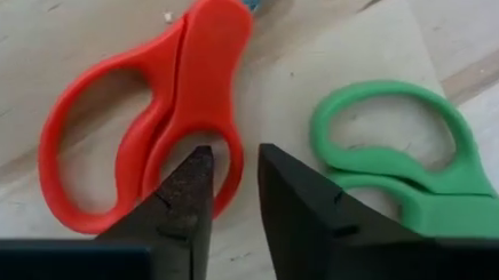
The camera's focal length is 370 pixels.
In a horizontally flipped copy of this image, which side of the red scissors at column 187, row 62 would the green scissors at column 453, row 206 be on, right or left?
[A] right
[B] left
[B]
If a tool sweeps the red scissors at column 187, row 62 rightward in the camera image, does the red scissors at column 187, row 62 get closer to the green scissors at column 453, row 206?
[A] yes
[B] no
[A]
Measuring in pixels up from the bottom edge of the photo, is the red scissors at column 187, row 62 at a greater height than the green scissors at column 453, row 206?
[A] no
[B] yes
[B]
